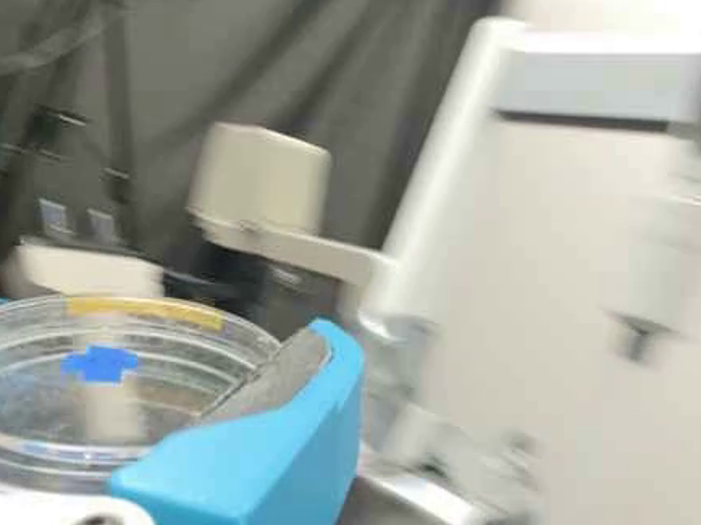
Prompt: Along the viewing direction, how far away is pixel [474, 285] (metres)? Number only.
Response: 1.27

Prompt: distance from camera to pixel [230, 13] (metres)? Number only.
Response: 1.26

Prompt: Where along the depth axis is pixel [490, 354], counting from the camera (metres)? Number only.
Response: 1.23

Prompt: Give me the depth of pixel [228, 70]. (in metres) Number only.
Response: 1.28

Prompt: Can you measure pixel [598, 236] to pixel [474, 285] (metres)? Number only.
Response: 0.23

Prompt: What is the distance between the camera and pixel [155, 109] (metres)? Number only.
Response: 1.21

